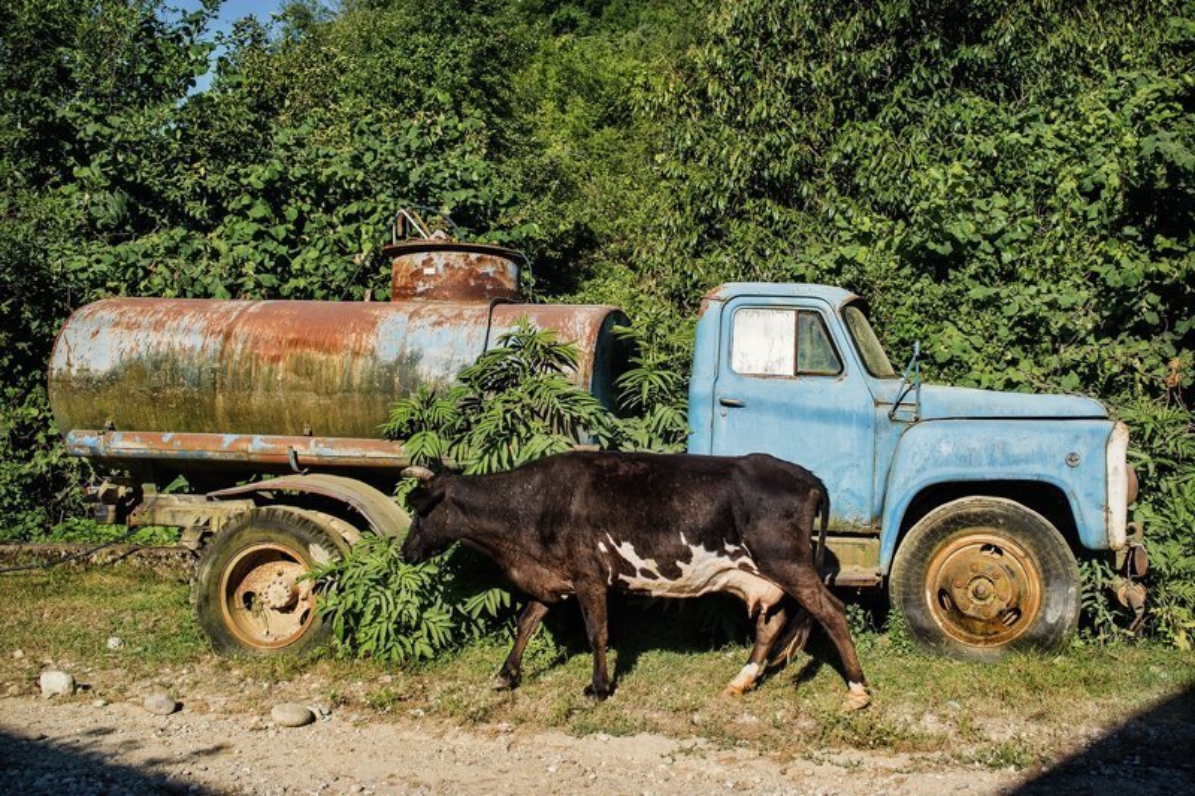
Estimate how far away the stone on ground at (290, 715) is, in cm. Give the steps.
Edges: (270, 715), (316, 715)
Real size: about 26.1 cm
Size in pixels = 316 - 270 = 46 px
Focal length: about 1070 px
Distance from the camera = focal length * real size / size in pixels = 1070 * 26.1 / 46 = 607.1 cm
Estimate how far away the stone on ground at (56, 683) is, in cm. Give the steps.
Edges: (38, 683), (74, 683)
Real size: about 22.2 cm
Size in pixels = 74 - 38 = 36 px
Distance from the camera = focal length * real size / size in pixels = 1070 * 22.2 / 36 = 659.8 cm
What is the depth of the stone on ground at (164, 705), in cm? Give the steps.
Edges: (142, 703), (180, 704)
Real size: about 22.2 cm
Size in pixels = sqrt((180 - 142)^2 + (704 - 703)^2) = 38 px
Distance from the camera = focal length * real size / size in pixels = 1070 * 22.2 / 38 = 625.1 cm
